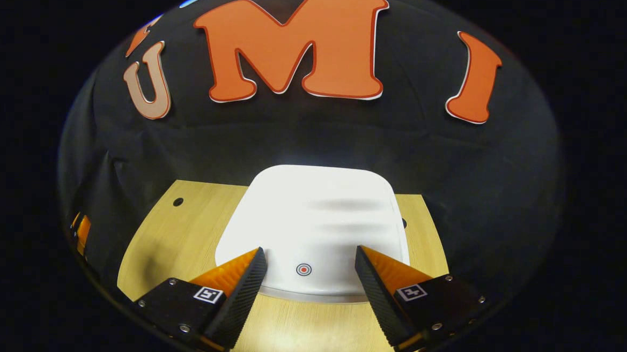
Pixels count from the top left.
**Question:** Depth reading at the spot at pixel (427, 279)?
**Answer:** 7.1 centimeters

**Question:** nearer the camera? the spot at pixel (448, 194) or the spot at pixel (186, 273)
**Answer:** the spot at pixel (186, 273)

**Question:** As seen in the photo, which lies farther from the camera: the spot at pixel (404, 166) or the spot at pixel (354, 76)?
**Answer:** the spot at pixel (404, 166)

**Question:** How far does the camera sit from the spot at pixel (300, 51)?
**Answer:** 20.5 centimeters

**Question:** Tell me how far into the scene the spot at pixel (345, 122) sits, measured from the camera.
**Answer:** 33.0 centimeters

